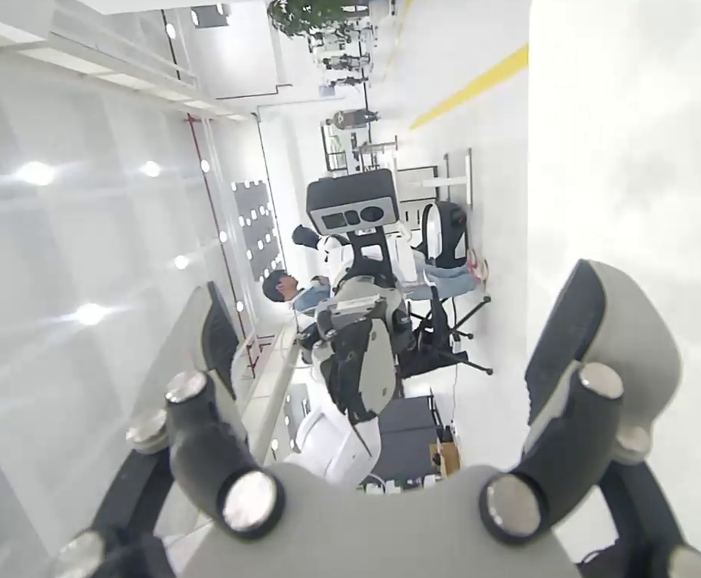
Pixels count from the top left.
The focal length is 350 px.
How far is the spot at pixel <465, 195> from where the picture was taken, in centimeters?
Approximately 277.6 centimeters.

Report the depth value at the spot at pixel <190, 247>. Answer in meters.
Approximately 6.731 meters.

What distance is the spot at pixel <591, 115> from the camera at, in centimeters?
Approximately 32.1 centimeters.

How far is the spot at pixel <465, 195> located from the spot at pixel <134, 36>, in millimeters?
Approximately 6040 millimeters.

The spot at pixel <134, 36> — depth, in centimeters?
Approximately 546.5 centimeters.

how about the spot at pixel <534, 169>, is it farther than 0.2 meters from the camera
Yes.

